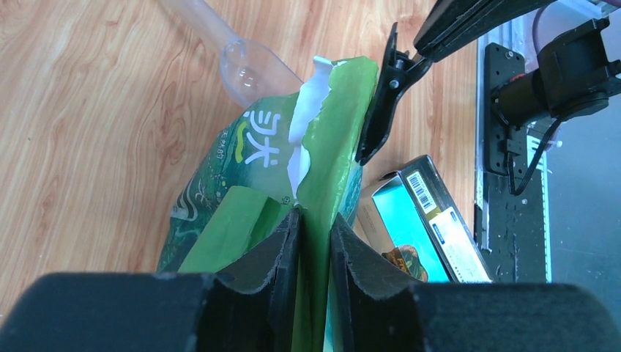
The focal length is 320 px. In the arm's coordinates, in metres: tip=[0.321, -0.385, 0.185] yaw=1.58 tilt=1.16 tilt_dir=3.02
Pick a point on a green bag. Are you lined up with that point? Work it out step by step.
Green bag: at (296, 127)
Going straight down, the gripper lands at: (313, 216)
Error right in the image ≈ -0.012 m
Error up in the image ≈ 0.040 m
Image right, in the arm's axes = (cos(yaw), sin(yaw)) = (cos(1.58), sin(1.58)) = (-0.009, 1.000)
Image up, in the arm's axes = (-sin(yaw), cos(yaw)) = (-1.000, -0.009)
Move = error right × image right + error up × image up = -0.012 × (-0.009, 1.000) + 0.040 × (-1.000, -0.009) = (-0.040, -0.012) m
New position = tip + move = (0.321, -0.385) + (-0.040, -0.012) = (0.281, -0.397) m
Length of the move = √((-0.040)² + (-0.012)²) = 0.042 m
Lined up (within 0.02 m)? 0.042 ≥ 0.02, so no
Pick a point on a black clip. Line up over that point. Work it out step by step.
Black clip: at (402, 72)
Going straight down, the gripper lands at: (313, 216)
Error right in the image ≈ 0.035 m
Error up in the image ≈ 0.066 m
Image right, in the arm's axes = (cos(yaw), sin(yaw)) = (cos(1.58), sin(1.58)) = (-0.009, 1.000)
Image up, in the arm's axes = (-sin(yaw), cos(yaw)) = (-1.000, -0.009)
Move = error right × image right + error up × image up = 0.035 × (-0.009, 1.000) + 0.066 × (-1.000, -0.009) = (-0.066, 0.034) m
New position = tip + move = (0.321, -0.385) + (-0.066, 0.034) = (0.255, -0.351) m
Length of the move = √((-0.066)² + 0.034²) = 0.074 m
Lined up already (within 0.02 m)? 0.074 ≥ 0.02, so no
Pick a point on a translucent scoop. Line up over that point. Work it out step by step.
Translucent scoop: at (257, 76)
Going straight down, the gripper lands at: (313, 216)
Error right in the image ≈ -0.017 m
Error up in the image ≈ 0.161 m
Image right, in the arm's axes = (cos(yaw), sin(yaw)) = (cos(1.58), sin(1.58)) = (-0.009, 1.000)
Image up, in the arm's axes = (-sin(yaw), cos(yaw)) = (-1.000, -0.009)
Move = error right × image right + error up × image up = -0.017 × (-0.009, 1.000) + 0.161 × (-1.000, -0.009) = (-0.161, -0.018) m
New position = tip + move = (0.321, -0.385) + (-0.161, -0.018) = (0.160, -0.403) m
Length of the move = √((-0.161)² + (-0.018)²) = 0.162 m
Lined up already (within 0.02 m)? 0.162 ≥ 0.02, so no
